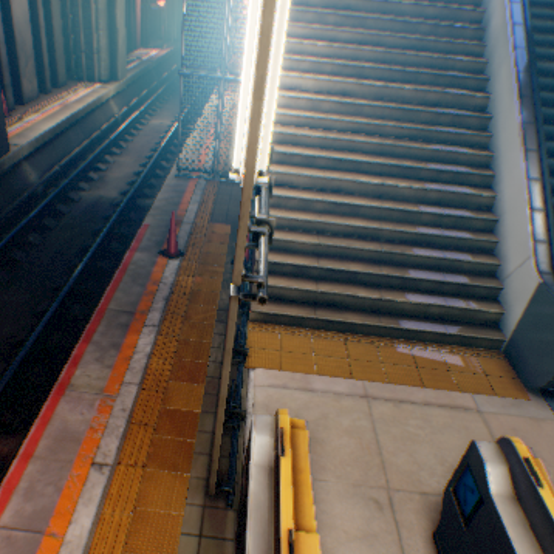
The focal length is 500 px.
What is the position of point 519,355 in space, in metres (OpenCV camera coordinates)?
(3.50, 1.21, 7.66)

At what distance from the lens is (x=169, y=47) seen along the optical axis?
4038cm

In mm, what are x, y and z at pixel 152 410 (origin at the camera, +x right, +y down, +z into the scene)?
(-1548, 1657, 5791)

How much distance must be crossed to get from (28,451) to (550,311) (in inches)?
271

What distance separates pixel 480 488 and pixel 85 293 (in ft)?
27.8

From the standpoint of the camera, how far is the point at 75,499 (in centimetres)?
453

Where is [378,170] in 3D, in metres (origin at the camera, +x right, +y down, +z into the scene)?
(1.71, -1.78, 9.40)

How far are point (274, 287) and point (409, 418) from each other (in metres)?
2.88

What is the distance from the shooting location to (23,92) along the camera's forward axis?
60.5ft

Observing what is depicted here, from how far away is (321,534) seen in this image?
183 inches

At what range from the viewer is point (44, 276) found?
10.6m

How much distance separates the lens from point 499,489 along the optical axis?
13.4 ft

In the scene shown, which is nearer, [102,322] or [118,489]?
[118,489]

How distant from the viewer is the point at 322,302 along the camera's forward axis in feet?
26.8

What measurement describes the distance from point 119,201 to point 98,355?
883 centimetres

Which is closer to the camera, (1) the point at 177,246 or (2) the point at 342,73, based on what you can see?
(1) the point at 177,246

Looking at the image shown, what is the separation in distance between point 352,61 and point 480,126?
272cm

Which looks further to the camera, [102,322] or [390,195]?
[390,195]

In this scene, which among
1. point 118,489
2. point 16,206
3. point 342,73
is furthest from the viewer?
point 16,206

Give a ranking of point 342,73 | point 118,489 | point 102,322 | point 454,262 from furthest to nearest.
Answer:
point 342,73, point 454,262, point 102,322, point 118,489

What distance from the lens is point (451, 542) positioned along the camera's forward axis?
4.49m

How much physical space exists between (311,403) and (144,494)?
252cm

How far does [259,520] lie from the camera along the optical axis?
343 centimetres
